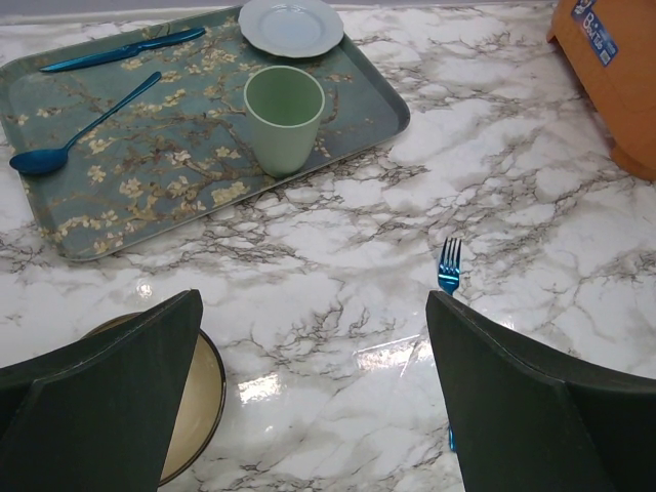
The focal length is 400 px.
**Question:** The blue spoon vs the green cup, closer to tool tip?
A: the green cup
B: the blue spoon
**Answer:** A: the green cup

